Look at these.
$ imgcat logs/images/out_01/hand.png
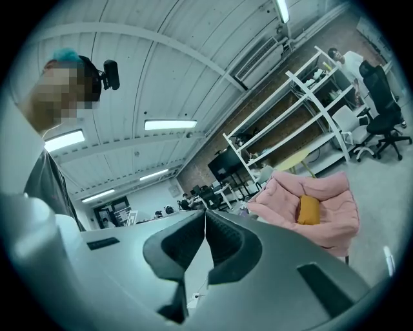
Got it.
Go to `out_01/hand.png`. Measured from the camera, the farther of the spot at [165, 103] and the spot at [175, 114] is the spot at [175, 114].
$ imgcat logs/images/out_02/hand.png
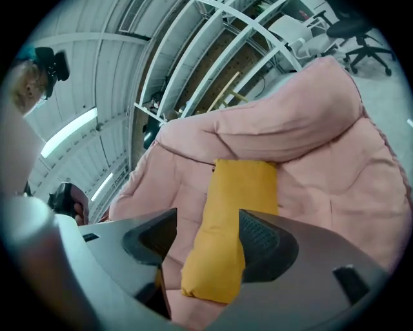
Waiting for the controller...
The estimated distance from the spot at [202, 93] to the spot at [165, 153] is 1.9 m.
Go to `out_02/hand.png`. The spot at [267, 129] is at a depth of 0.2 m.
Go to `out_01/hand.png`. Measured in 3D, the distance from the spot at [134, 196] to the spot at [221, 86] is 6.3 m.
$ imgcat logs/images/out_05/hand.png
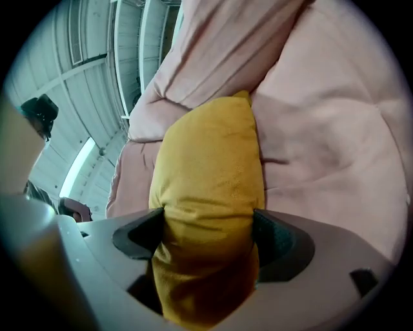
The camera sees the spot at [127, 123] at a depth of 2.4 m.
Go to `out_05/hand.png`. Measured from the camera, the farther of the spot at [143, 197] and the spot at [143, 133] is the spot at [143, 133].
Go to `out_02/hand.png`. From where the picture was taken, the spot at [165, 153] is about 0.4 m away.
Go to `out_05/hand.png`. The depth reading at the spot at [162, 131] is 0.3 m.
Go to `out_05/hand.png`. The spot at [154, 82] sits 0.2 m from the camera.
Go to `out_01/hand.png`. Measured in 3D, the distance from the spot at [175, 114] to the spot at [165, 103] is 0.5 m.
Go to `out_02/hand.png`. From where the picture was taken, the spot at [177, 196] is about 0.3 m away.
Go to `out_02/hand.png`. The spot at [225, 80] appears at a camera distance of 1.5 m.
